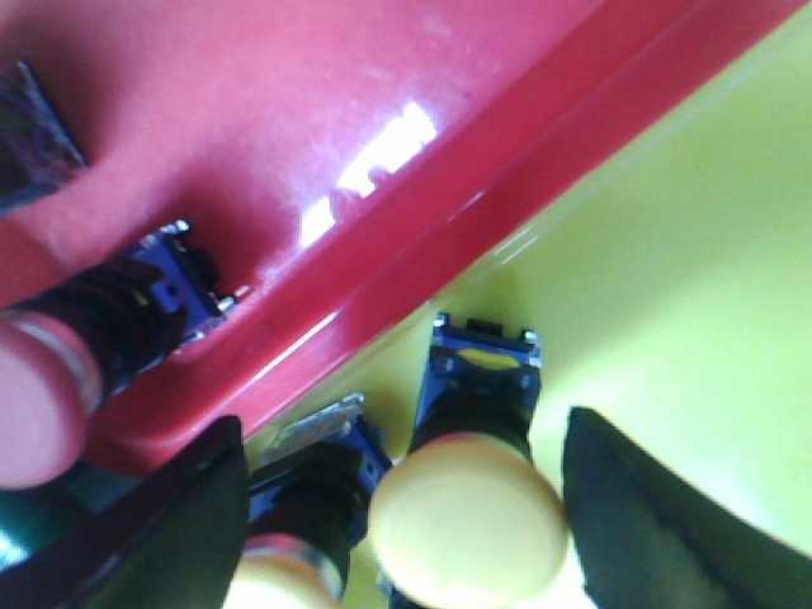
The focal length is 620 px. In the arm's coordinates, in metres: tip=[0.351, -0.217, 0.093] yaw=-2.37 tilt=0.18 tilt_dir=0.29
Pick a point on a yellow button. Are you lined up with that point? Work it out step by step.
Yellow button: at (470, 527)
Going straight down, the gripper lands at: (419, 457)
Gap right in the picture ≈ 0.010 m
Gap up in the picture ≈ -0.013 m
Picture right, in the arm's axes = (cos(yaw), sin(yaw)) = (cos(-2.37), sin(-2.37)) = (-0.717, -0.697)
Picture up, in the arm's axes = (-sin(yaw), cos(yaw)) = (0.697, -0.717)
Move = gap right · picture right + gap up · picture up = 0.010 · (-0.717, -0.697) + (-0.013) · (0.697, -0.717) = (-0.016, 0.002) m
Target = tip + move = (0.351, -0.217) + (-0.016, 0.002) = (0.335, -0.215) m
Length of the move = √((-0.016)² + 0.002²) = 0.016 m
Lined up (within 0.02 m)? 0.016 < 0.02, so yes
